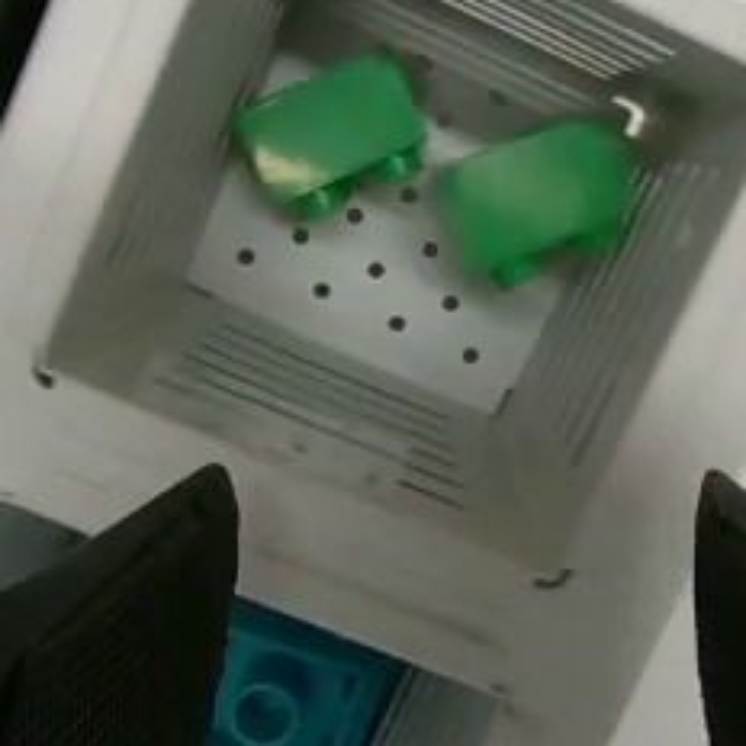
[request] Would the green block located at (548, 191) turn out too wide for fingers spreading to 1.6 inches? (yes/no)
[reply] No.
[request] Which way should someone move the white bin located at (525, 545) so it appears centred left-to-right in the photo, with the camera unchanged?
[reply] Left.
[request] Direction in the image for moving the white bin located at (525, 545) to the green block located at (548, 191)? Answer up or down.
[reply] Up.
